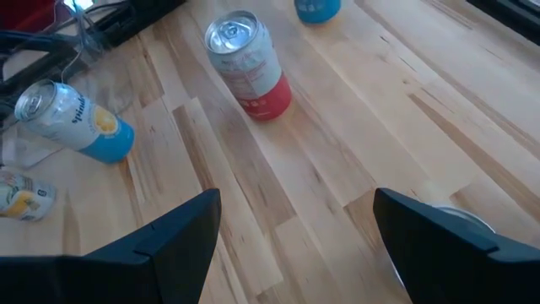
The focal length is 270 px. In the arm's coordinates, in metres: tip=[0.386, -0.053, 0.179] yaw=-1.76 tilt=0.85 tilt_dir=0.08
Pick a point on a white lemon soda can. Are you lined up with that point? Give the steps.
White lemon soda can: at (27, 194)
Where the gripper would land if lowered vertically: (341, 251)
Offset right in the image ≈ -0.400 m
Offset up in the image ≈ 0.076 m
Image right, in the arm's axes = (cos(yaw), sin(yaw)) = (cos(-1.76), sin(-1.76)) = (-0.188, -0.982)
Image up, in the arm's axes = (-sin(yaw), cos(yaw)) = (0.982, -0.188)
Move = offset right * image right + offset up * image up = -0.400 * (-0.188, -0.982) + 0.076 * (0.982, -0.188) = (0.150, 0.379) m
Target = tip + move = (0.386, -0.053) + (0.150, 0.379) = (0.536, 0.326) m
Distance to move = sqrt(0.150^2 + 0.379^2) = 0.408 m
Lined up (within 0.02 m)? 0.408 >= 0.02, so no
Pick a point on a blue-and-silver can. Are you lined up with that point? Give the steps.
Blue-and-silver can: at (312, 13)
Where the gripper would land if lowered vertically: (341, 251)
Offset right in the image ≈ -0.005 m
Offset up in the image ≈ 0.302 m
Image right, in the arm's axes = (cos(yaw), sin(yaw)) = (cos(-1.76), sin(-1.76)) = (-0.188, -0.982)
Image up, in the arm's axes = (-sin(yaw), cos(yaw)) = (0.982, -0.188)
Move = offset right * image right + offset up * image up = -0.005 * (-0.188, -0.982) + 0.302 * (0.982, -0.188) = (0.298, -0.052) m
Target = tip + move = (0.386, -0.053) + (0.298, -0.052) = (0.684, -0.105) m
Distance to move = sqrt(0.298^2 + (-0.052)^2) = 0.303 m
Lined up (within 0.02 m)? 0.303 >= 0.02, so no
